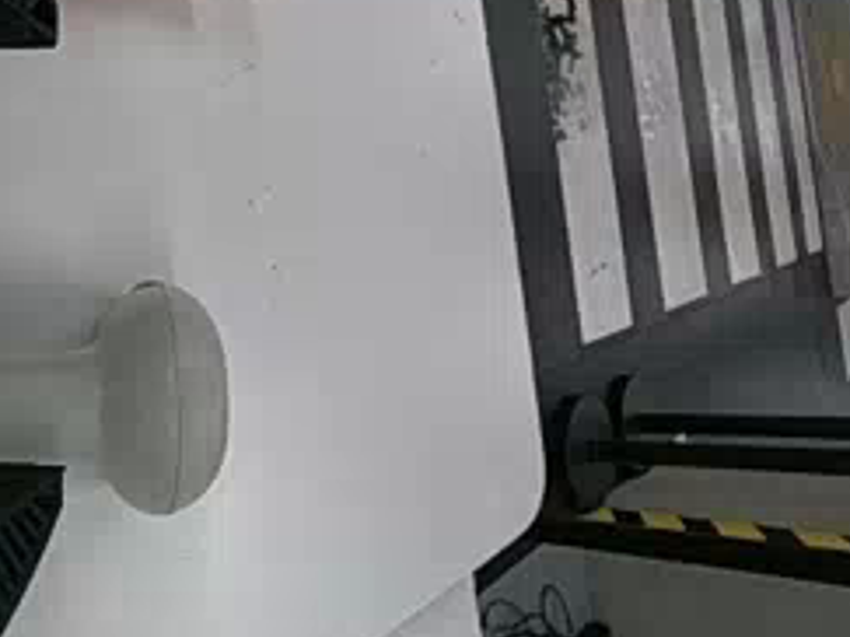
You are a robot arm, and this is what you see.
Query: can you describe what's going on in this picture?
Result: it's a view of a white tabletop with a rounded grey object on it, and dark gripper parts show at the left edge. off to the right there's a dark floor with white stripes, some black bars with round ends, and a yellow and black striped strip. a few dark cables are bunched up near the bottom.
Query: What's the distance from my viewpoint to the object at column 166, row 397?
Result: 19.6 cm from the camera.
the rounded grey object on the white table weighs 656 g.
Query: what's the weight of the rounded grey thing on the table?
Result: 656 g
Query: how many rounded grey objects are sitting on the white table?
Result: there's one.
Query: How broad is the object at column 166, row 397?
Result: 3.3 cm wide.
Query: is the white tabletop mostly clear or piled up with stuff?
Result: it's mostly clear, with just a rounded grey object on it and some small marks.
